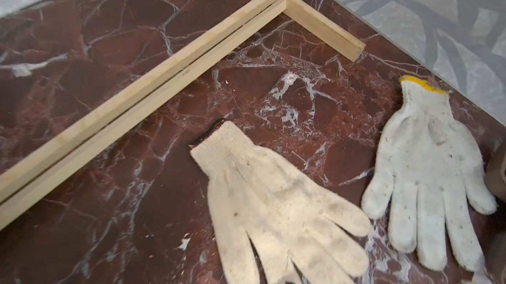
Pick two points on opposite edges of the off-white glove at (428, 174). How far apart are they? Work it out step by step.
Actual span ≈ 13.8 cm
Opposite edges: (376, 159), (491, 194)
Apparent span = sqrt((491 - 376)^2 + (194 - 159)^2) = 120 px
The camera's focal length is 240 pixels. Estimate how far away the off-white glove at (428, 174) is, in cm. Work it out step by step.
Distance from the camera = focal length * actual span / apparent span = 240 * 13.8 / 120 = 27.6 cm
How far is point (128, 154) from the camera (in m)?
0.268
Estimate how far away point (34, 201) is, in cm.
22.9
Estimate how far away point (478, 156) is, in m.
0.289
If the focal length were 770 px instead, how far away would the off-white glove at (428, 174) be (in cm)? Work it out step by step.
Distance from the camera = focal length * actual span / apparent span = 770 * 13.8 / 120 = 88.5 cm
